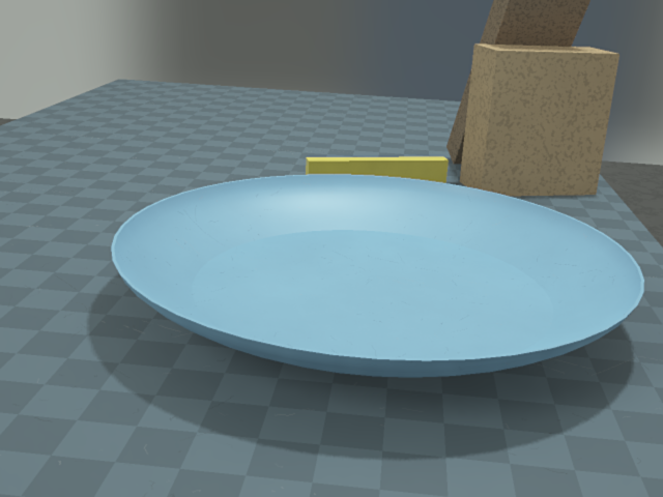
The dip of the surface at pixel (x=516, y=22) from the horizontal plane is 63°.
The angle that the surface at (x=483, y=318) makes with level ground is 0°.
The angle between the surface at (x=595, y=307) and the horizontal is 30°.
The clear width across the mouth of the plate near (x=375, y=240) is 10.7 in.
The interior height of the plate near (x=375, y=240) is 1.1 in.
